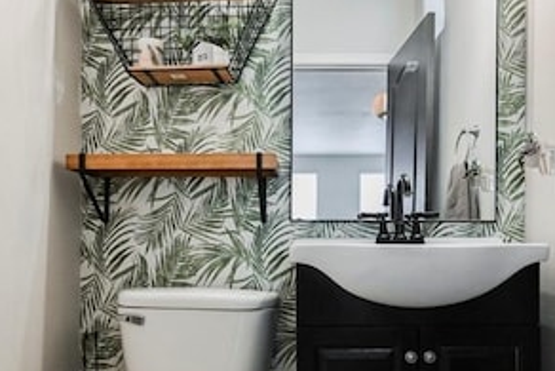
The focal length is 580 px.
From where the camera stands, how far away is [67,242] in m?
1.86

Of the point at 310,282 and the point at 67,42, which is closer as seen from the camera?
the point at 310,282

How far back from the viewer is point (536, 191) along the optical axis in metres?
1.82

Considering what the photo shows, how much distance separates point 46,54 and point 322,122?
2.82 ft

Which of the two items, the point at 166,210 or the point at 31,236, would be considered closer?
the point at 31,236

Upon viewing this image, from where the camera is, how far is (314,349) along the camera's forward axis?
1486 millimetres

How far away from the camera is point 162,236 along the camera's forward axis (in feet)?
6.43

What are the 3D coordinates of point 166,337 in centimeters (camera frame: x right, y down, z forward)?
(-31, 43, 161)

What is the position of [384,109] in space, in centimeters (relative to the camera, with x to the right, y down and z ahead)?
(36, -25, 198)

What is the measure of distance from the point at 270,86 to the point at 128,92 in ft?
1.57

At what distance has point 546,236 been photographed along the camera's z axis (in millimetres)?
1720

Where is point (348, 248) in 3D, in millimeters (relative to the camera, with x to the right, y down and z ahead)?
(182, 162, 1455)

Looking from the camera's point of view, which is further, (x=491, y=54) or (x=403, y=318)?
(x=491, y=54)

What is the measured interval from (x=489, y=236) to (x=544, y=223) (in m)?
0.20

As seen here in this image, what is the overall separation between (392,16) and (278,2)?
0.38 meters

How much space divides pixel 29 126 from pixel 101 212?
1.34ft

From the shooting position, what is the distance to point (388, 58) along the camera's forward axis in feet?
6.58

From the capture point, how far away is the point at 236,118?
2.00m

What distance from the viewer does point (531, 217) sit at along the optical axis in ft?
6.05

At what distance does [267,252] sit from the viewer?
1.94 m

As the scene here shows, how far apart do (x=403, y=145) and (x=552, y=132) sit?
0.46 meters
